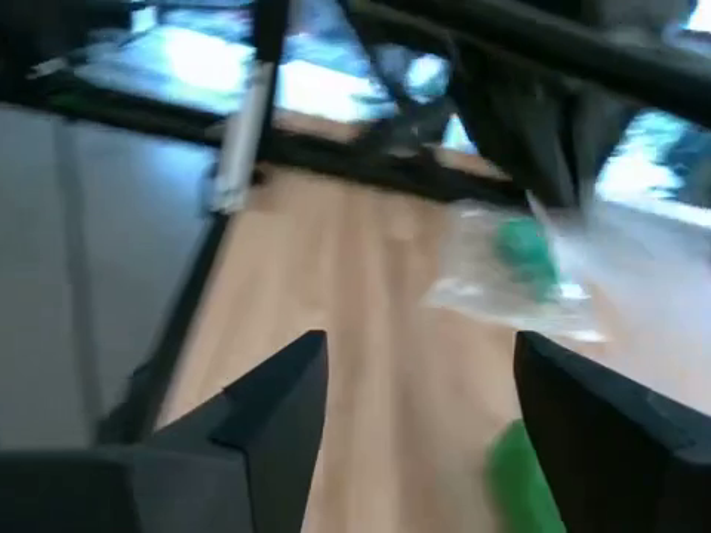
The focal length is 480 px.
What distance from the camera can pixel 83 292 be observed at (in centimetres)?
131.5

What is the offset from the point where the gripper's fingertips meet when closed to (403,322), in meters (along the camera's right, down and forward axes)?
(0.025, 0.028, 0.295)

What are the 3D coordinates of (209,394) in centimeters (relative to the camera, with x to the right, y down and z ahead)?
(-9.2, 8.2, 30.8)

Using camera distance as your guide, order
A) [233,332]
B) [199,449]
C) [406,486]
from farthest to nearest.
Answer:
[233,332] → [406,486] → [199,449]

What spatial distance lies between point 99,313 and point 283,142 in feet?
3.096

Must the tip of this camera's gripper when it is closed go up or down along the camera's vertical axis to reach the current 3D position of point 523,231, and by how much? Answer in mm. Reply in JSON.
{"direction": "up", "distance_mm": 55}

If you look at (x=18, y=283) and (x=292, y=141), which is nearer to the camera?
(x=292, y=141)

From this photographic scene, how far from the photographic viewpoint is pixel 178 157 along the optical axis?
1.966 metres

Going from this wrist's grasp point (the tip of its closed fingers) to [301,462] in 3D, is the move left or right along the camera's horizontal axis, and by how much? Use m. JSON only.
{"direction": "left", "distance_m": 0.025}

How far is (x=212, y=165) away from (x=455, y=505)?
0.404m

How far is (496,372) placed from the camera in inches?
15.09

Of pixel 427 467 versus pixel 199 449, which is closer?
pixel 199 449

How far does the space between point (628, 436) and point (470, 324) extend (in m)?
0.366

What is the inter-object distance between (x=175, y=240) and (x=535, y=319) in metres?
1.345

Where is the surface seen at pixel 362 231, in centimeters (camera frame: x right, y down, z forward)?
(0.7, -3.6, 49.6)

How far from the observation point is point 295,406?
7.9 centimetres

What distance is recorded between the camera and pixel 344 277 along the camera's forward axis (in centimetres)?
43.1

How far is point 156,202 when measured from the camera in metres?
1.696

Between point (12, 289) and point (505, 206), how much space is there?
127.7cm

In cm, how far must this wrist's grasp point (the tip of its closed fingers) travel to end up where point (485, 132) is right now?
15.0

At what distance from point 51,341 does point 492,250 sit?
3.679 feet

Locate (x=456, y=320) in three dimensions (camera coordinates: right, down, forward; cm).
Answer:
(9.0, 4.8, 42.1)

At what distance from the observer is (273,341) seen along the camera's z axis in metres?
0.355

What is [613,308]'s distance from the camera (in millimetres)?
496

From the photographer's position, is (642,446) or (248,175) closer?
(642,446)

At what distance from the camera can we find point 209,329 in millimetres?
350

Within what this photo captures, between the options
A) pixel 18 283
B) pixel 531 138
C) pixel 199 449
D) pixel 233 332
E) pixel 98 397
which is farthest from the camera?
pixel 18 283
